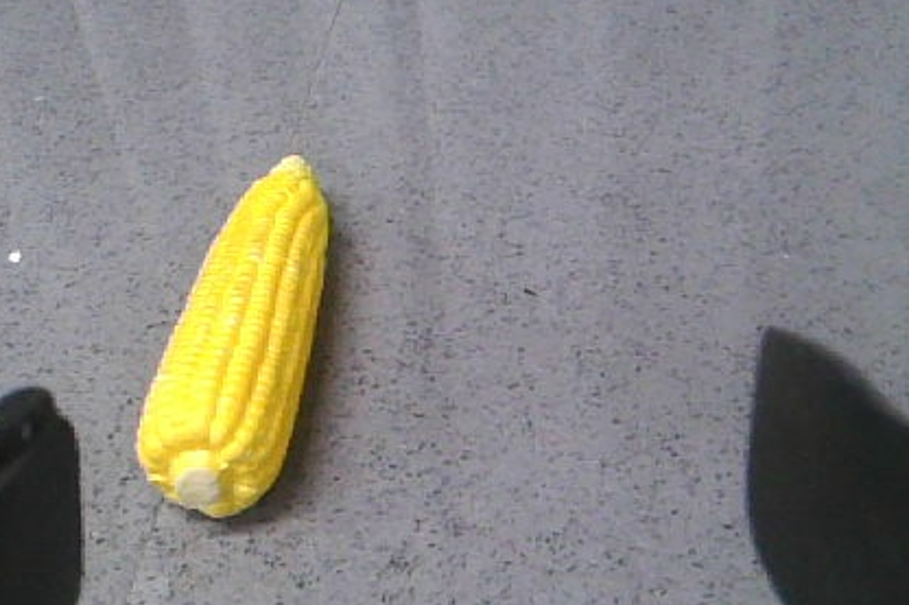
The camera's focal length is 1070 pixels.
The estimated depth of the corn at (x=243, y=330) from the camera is 364 millimetres.
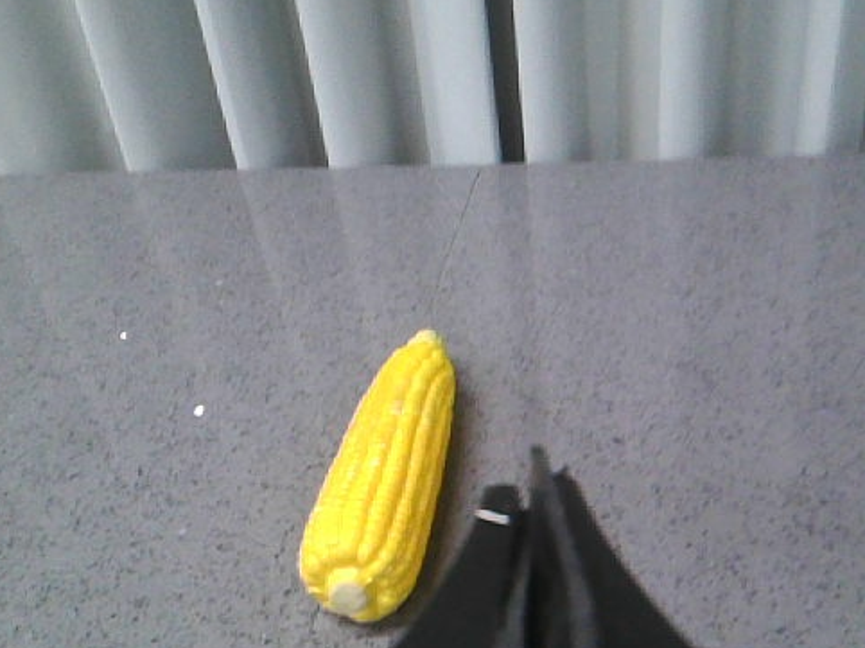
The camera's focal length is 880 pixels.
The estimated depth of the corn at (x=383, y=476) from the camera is 366 millimetres.
